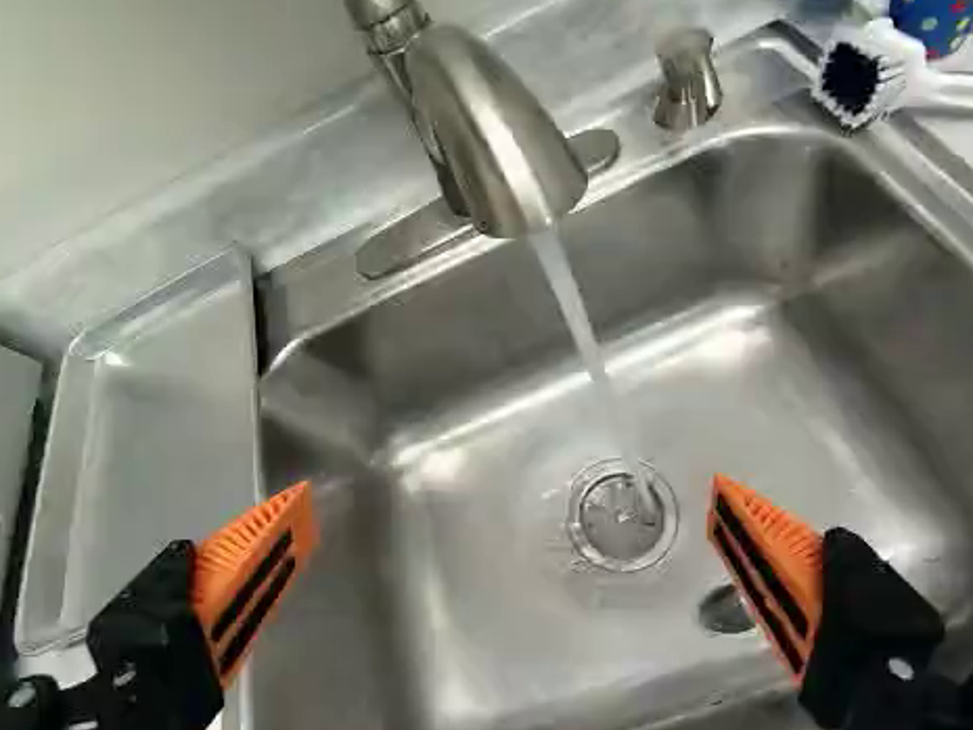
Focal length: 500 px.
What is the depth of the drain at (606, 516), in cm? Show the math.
Physical size ≈ 10.9 cm
Edges: (568, 516), (676, 516)
Size in pixels = 676 − 568 = 108 px
Distance = focal length × physical size / size in pixels = 500 × 10.9 / 108 = 50.5 cm
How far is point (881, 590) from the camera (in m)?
0.115
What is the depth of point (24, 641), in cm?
38.3
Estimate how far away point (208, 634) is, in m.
0.119
